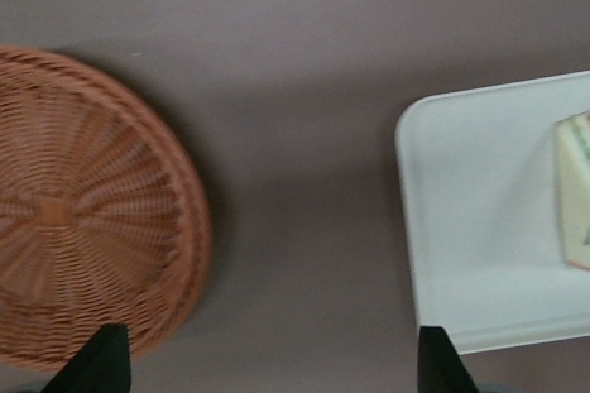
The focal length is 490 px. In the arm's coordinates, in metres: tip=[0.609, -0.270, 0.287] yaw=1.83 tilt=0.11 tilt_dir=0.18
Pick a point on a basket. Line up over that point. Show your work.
Basket: at (39, 207)
Going straight down, the gripper lands at: (301, 145)
Error right in the picture ≈ -0.240 m
Error up in the picture ≈ -0.053 m
Picture right, in the arm's axes = (cos(yaw), sin(yaw)) = (cos(1.83), sin(1.83)) = (-0.256, 0.967)
Picture up, in the arm's axes = (-sin(yaw), cos(yaw)) = (-0.967, -0.256)
Move = error right × picture right + error up × picture up = -0.240 × (-0.256, 0.967) + (-0.053) × (-0.967, -0.256) = (0.113, -0.219) m
Target = tip + move = (0.609, -0.270) + (0.113, -0.219) = (0.722, -0.489) m
Distance to move = √(0.113² + (-0.219)²) = 0.246 m
Lined up to begin with (within 0.02 m)? 0.246 ≥ 0.02, so no
